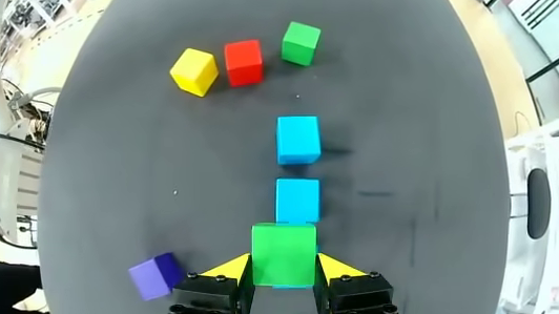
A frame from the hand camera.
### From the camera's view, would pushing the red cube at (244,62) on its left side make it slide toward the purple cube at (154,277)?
no

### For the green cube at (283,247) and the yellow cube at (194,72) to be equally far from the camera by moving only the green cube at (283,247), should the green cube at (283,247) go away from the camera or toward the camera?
away from the camera

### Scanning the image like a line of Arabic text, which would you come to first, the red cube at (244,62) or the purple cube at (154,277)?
the red cube

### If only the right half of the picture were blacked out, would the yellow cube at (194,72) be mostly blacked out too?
no

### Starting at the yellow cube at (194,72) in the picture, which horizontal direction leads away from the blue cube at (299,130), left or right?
left

